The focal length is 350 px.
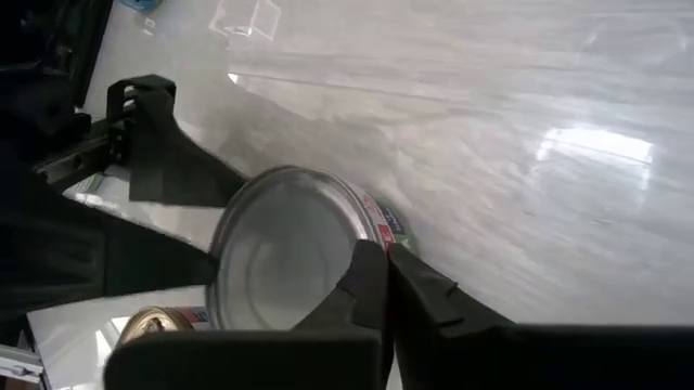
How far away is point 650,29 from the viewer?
9.8 cm

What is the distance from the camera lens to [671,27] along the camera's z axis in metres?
0.095

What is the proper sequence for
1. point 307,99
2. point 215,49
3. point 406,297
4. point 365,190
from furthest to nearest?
point 215,49
point 307,99
point 365,190
point 406,297

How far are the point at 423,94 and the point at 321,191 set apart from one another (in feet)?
0.184

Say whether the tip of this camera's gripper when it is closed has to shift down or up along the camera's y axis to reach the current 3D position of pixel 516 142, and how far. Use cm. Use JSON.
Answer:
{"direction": "up", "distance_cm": 3.6}

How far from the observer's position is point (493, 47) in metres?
0.122

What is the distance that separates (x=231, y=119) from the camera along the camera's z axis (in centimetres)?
20.6

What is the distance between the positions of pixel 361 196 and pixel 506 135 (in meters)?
0.052

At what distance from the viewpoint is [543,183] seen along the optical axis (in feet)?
0.355

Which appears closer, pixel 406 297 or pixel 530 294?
pixel 406 297

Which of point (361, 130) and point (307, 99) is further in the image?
point (307, 99)

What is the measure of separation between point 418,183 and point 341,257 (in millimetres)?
42

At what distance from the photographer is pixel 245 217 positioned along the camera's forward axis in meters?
0.138

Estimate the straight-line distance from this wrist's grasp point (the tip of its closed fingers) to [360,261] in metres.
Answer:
0.021

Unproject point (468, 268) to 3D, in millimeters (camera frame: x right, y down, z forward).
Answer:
(40, 24, 118)

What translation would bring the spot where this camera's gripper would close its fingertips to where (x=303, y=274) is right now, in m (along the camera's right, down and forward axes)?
(-0.027, 0.008, 0.012)

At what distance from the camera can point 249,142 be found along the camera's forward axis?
7.60 inches

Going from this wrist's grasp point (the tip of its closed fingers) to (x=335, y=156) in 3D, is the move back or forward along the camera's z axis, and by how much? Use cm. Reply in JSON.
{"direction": "forward", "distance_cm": 4.8}

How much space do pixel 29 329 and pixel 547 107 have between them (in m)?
0.509

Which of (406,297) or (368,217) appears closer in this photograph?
(406,297)

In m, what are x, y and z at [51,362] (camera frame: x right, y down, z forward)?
(-0.274, 0.152, 0.319)

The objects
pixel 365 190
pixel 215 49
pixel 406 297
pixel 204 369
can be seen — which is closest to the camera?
pixel 204 369

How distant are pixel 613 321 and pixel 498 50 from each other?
0.091 meters

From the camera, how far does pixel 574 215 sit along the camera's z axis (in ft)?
0.337

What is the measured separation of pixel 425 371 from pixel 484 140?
8.2 centimetres

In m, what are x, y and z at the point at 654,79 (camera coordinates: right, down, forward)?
(0.084, -0.032, 0.096)

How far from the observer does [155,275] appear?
4.86 inches
